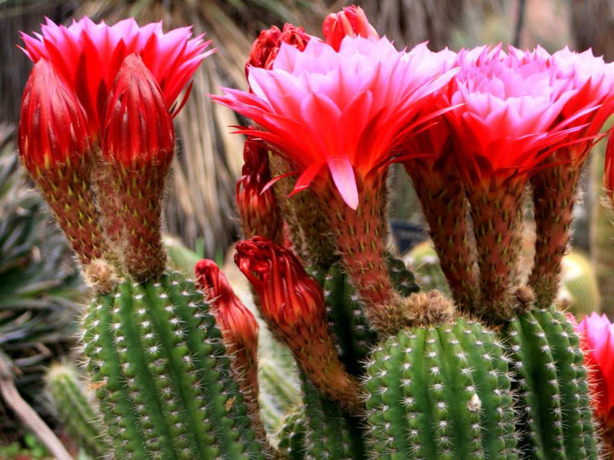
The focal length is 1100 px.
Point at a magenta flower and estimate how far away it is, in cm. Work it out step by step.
Location: (108, 53)
Edges: (23, 50), (213, 51)
Apparent span = sqrt((213 - 23)^2 + (51 - 50)^2) = 190 px
Physical span ≈ 9.8 cm
Depth = focal length * physical span / apparent span = 1100 * 9.8 / 190 = 56.7 cm
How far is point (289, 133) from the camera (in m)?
0.51
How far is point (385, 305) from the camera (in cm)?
54.1
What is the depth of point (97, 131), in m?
0.58
